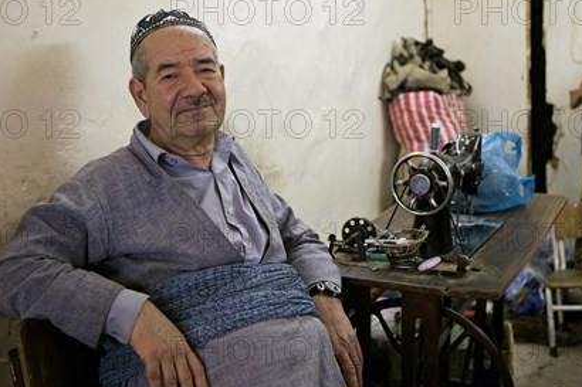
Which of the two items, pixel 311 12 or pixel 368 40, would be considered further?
pixel 368 40

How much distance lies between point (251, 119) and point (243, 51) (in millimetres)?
303

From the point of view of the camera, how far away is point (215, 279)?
5.63 ft

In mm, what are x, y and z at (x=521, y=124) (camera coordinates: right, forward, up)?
(1724, 4868, 519)

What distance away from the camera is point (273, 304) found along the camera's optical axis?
1749mm

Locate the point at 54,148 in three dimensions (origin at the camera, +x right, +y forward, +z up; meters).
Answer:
(-0.70, 1.98, 0.14)

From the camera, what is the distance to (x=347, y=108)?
12.8ft

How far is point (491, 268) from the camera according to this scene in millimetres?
2158

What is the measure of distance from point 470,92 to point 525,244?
2706 millimetres

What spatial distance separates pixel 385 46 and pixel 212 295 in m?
3.11

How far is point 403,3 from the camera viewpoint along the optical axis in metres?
4.66

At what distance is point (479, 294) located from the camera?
1.96 m

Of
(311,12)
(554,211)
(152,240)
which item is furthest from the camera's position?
(311,12)

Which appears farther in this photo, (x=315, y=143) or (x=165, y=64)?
(x=315, y=143)

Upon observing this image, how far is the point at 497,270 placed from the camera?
2.15 m

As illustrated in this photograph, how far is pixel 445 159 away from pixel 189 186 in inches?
38.3

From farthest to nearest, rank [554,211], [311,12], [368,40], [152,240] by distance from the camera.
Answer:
[368,40], [311,12], [554,211], [152,240]

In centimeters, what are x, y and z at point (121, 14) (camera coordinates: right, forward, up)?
(-56, 217, 59)

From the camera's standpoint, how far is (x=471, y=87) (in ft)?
16.6

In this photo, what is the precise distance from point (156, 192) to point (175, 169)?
0.16m

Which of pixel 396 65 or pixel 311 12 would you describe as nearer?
pixel 311 12

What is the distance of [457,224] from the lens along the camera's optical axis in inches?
99.5

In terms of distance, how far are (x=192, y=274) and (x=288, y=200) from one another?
160 centimetres
